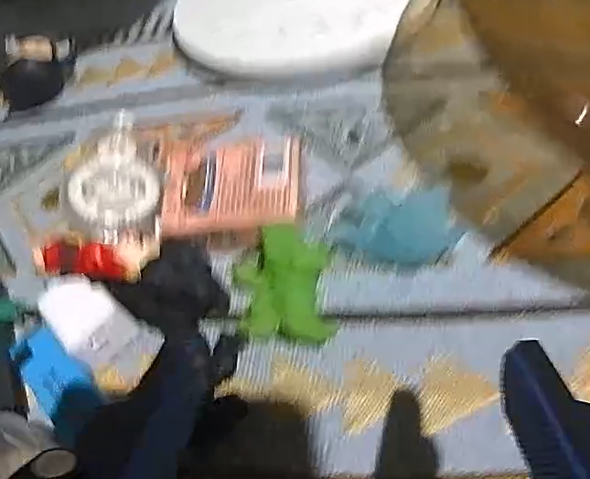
Estimate the camera's range to the blue block located at (55,367). Reply in plain English. Answer: Looks like 20.2 cm.
Estimate the camera's range to the surface at (187,49). Reply in plain English. Answer: Looks like 29.0 cm.
Estimate the camera's range to the white desk lamp located at (302,5). Reply in plain English. Answer: Looks like 28.8 cm.
Estimate the camera's range to the pink card located at (233,179). Reply in plain English. Answer: Looks like 22.4 cm.
Estimate the camera's range to the surface at (34,427). Reply in plain English. Answer: Looks like 17.8 cm.
Estimate the camera's range to the surface at (100,345). Reply in plain English. Answer: Looks like 20.0 cm.
